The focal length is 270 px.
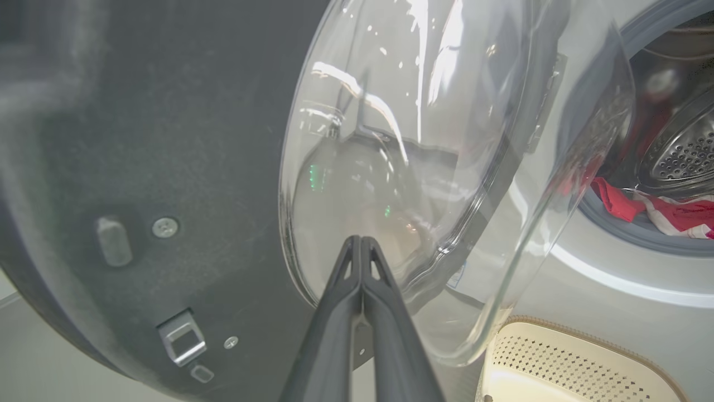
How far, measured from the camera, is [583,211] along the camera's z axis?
0.406 metres

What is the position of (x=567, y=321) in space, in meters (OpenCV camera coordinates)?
(0.391, 0.200, 0.496)

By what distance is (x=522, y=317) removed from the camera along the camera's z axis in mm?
462

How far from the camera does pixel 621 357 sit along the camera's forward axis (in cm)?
42.0

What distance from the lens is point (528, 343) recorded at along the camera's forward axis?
1.574ft

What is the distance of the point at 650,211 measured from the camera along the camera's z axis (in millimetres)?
380

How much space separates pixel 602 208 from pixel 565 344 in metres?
0.241

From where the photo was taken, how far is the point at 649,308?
0.404 m

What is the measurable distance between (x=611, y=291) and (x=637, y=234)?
0.107 m

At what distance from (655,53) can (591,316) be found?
0.412 meters

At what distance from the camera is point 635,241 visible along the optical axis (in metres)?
0.385

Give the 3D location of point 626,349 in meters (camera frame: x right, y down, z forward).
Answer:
(0.434, 0.217, 0.418)

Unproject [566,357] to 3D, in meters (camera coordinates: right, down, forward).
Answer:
(0.367, 0.250, 0.465)

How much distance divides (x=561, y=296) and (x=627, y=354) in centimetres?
12.1

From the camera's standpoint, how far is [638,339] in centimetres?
43.8

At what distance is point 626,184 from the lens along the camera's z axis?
0.392 m
